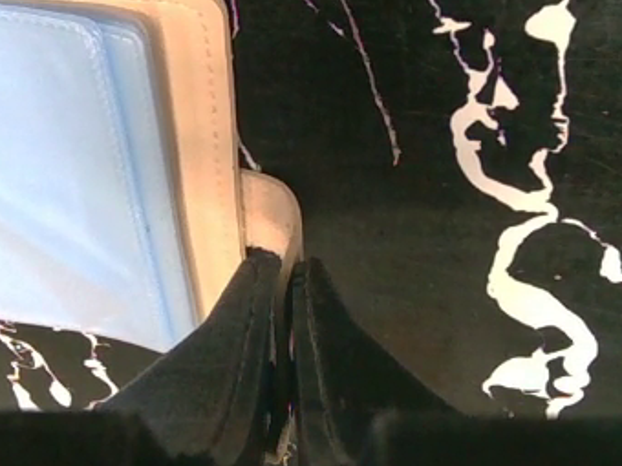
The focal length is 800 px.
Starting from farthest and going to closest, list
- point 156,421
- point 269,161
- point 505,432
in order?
point 269,161 > point 156,421 > point 505,432

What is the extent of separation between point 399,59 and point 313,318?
4.7cm

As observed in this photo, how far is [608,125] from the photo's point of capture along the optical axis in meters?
0.13

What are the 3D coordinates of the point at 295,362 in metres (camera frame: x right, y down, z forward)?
(-0.002, 0.015, 0.097)

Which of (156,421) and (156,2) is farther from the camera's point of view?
(156,2)

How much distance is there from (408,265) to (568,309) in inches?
1.36

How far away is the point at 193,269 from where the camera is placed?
0.18 meters

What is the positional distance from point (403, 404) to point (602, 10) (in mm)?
68

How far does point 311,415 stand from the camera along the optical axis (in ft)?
0.26

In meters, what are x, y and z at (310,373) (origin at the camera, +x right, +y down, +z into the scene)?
(0.000, 0.016, 0.092)

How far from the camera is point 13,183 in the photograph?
0.545 ft

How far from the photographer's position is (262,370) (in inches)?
3.68

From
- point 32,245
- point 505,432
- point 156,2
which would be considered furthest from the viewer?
point 32,245

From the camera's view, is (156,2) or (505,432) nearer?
(505,432)

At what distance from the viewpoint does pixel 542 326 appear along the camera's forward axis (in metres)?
0.17

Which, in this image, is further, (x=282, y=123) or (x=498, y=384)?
(x=498, y=384)

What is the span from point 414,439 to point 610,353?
0.515 feet

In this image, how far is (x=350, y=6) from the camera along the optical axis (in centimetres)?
12.3

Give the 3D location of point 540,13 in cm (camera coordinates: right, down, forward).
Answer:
(3.4, -3.3, 11.8)

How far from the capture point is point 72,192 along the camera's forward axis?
165mm

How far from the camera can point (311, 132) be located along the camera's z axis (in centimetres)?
14.5

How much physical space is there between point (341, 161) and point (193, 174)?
0.03 metres

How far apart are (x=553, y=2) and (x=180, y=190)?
79mm
